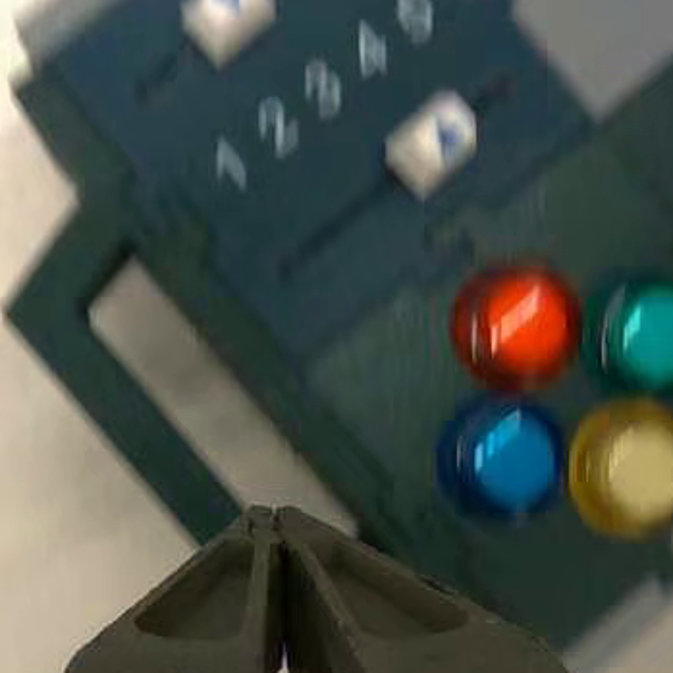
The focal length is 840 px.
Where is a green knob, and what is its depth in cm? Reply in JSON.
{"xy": [652, 317], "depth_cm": 20.4}
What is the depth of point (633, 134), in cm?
21.2
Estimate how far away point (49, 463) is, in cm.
28.1
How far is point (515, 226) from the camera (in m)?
0.211
